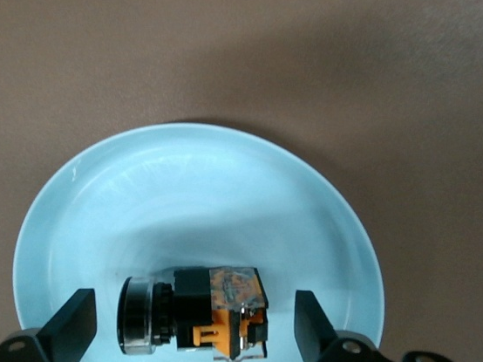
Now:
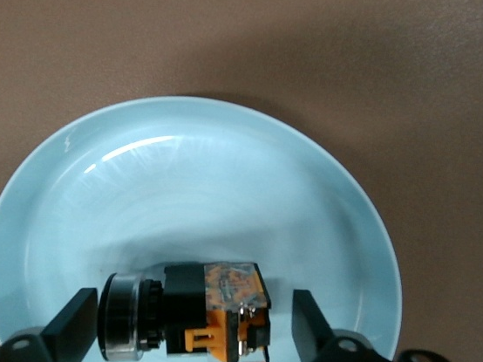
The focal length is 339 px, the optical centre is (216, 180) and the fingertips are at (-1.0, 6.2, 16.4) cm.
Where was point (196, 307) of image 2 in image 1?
[203, 307]
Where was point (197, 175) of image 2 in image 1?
[203, 189]
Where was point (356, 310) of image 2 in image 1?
[345, 308]
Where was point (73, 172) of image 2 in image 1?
[92, 186]
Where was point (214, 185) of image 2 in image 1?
[218, 197]
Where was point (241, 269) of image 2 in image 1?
[242, 273]
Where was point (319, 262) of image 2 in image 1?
[311, 264]
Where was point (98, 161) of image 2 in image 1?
[115, 177]
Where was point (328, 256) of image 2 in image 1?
[319, 258]
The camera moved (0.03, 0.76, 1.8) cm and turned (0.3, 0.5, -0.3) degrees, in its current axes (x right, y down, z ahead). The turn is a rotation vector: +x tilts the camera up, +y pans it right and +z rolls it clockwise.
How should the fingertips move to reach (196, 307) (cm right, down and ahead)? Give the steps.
In image 1: (203, 307)
Lens distortion: small
Corrected for the turn = (203, 307) rotated by (-0.3, -0.5, 0.3) degrees = (199, 309)
Shift in x = 199 - 196 = 3 px, too small to triangulate
Estimated depth ≈ 12.9 cm
Right of the camera = (x - centre x) · depth / focal length = (196 - 216) · 12.9 / 339 = -0.8 cm
Down from the camera = (y - centre y) · depth / focal length = (307 - 180) · 12.9 / 339 = 4.8 cm
Offset = (right, down, depth) - fingertips = (-0.8, 4.8, 12.9) - (-1.0, 6.2, 16.4) = (0.2, -1.4, -3.5) cm
If I closed now, would that point be between the fingertips? maybe
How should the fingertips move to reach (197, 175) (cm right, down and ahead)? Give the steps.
In image 1: (203, 189)
Lens distortion: small
Corrected for the turn = (203, 189) rotated by (-0.3, -0.5, 0.3) degrees = (200, 191)
Shift in y = 191 - 175 = 16 px
Pixels from centre = 191 - 180 = 11 px
Depth = (focal length · move down - pixels from centre · move ahead) / shift = (339 · 0.76 - 11 · 1.8) / 16 = (257.64 - 19.8) / 16 = 237.84 / 16 = 14.9 cm
Right of the camera = (x - centre x) · depth / focal length = (197 - 216) · 14.9 / 339 = -0.8 cm
Down from the camera = (y - centre y) · depth / focal length = (175 - 180) · 14.9 / 339 = -0.2 cm
Offset = (right, down, depth) - fingertips = (-0.8, -0.2, 14.9) - (-1.0, 6.2, 16.4) = (0.2, -6.4, -1.5) cm
If I closed now, would that point be between the fingertips? no
